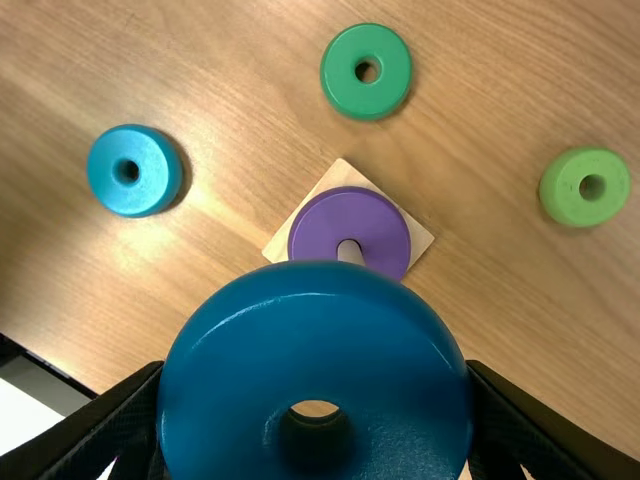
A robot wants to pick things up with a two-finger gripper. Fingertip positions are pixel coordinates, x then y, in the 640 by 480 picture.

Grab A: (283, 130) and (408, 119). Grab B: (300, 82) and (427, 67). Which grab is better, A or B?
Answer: B

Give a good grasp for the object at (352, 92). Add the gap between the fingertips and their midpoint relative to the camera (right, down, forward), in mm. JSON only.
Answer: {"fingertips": [[308, 51], [419, 101]], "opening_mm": 80, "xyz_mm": [33, -108, 254]}

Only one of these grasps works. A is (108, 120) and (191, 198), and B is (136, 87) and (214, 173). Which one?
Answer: A

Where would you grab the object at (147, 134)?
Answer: [[134, 109], [145, 230]]

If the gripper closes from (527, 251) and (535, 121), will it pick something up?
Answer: No

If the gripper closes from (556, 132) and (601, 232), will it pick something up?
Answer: Yes

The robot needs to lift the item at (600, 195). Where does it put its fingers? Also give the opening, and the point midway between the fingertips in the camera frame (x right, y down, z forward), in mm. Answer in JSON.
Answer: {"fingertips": [[565, 239], [586, 131]], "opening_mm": 74, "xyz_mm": [179, -38, 263]}

